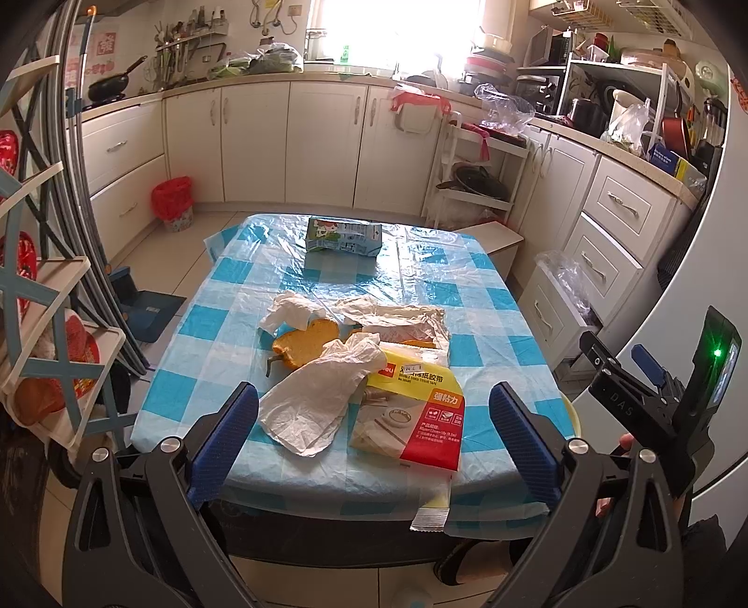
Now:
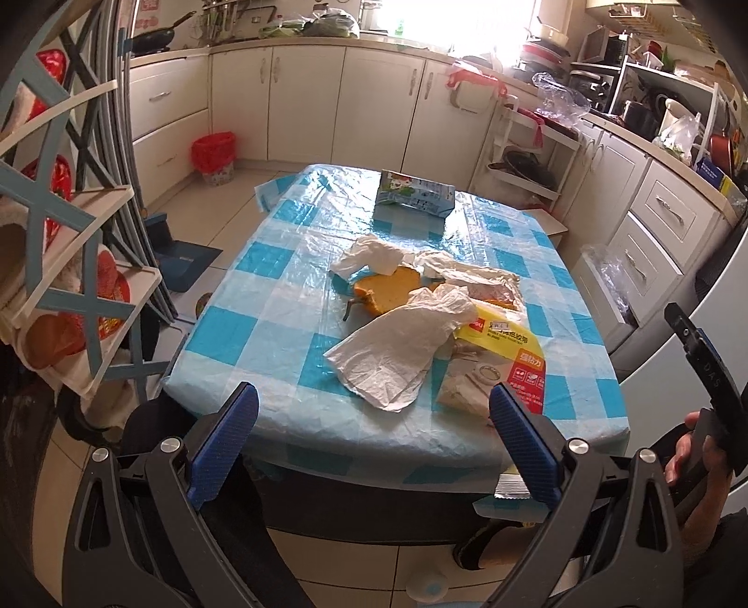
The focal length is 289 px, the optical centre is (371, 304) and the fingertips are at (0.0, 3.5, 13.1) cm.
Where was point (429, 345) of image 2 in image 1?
[340, 394]
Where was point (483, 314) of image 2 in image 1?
[393, 359]
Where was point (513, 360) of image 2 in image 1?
[425, 401]
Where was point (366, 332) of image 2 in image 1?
[283, 387]
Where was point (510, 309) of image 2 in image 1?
[428, 348]
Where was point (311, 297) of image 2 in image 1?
[241, 356]
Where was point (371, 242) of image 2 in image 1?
[285, 302]
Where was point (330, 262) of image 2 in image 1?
[259, 319]
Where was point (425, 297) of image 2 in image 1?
[336, 349]
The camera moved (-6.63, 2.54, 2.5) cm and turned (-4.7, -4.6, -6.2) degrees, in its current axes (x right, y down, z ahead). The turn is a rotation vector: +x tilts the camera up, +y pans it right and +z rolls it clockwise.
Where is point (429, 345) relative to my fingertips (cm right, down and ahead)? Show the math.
Same point in image 1: (340, 394)
Lens distortion: small
With the camera's turn undone = (340, 394) rotated by (4.7, 4.6, 6.2) degrees = (356, 366)
Disparity in x = 356 − 429 = -73 px
Pixels from centre = 356 − 371 = -15 px
Depth = (focal length × move right − pixels from centre × move ahead) / disparity = (289 × (-6.63) − (-15) × 2.5) / (-73) = (-1916.07 − (-37.5)) / (-73) = -1878.57 / (-73) = 25.7 cm
Right of the camera = (x − centre x) × depth / focal length = (429 − 371) × 25.7 / 289 = 5.2 cm
Down from the camera = (y − centre y) × depth / focal length = (345 − 304) × 25.7 / 289 = 3.6 cm
From the fingertips = (right, down, depth) − fingertips = (5.2, 3.6, 25.7) − (0.0, 3.5, 13.1) = (5.2, 0.1, 12.6) cm
Between the fingers? no
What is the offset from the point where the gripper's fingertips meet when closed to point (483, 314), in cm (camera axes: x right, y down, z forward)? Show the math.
Same point in image 1: (393, 359)
Lens distortion: too large to triangulate
Depth by eye ≈ 26.1 cm
Right of the camera ≈ 10.7 cm
Down from the camera ≈ 1.0 cm
From the fingertips = (right, down, depth) − fingertips = (10.7, 1.0, 26.1) − (0.0, 3.5, 13.1) = (10.7, -2.5, 13.0) cm
Between the fingers? no
